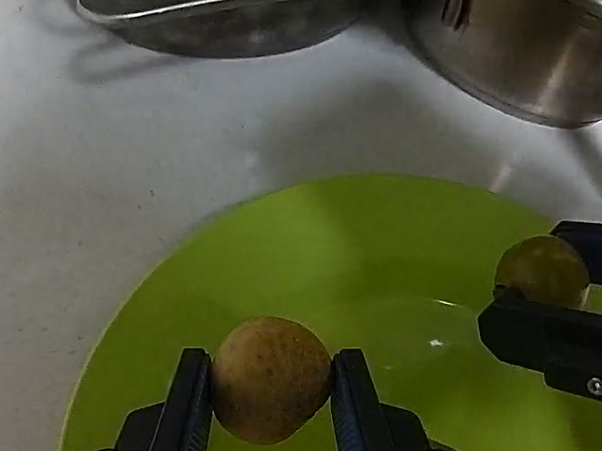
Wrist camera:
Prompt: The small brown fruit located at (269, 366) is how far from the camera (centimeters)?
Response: 10.8 centimeters

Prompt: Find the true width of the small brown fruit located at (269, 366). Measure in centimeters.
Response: 2.8 centimeters

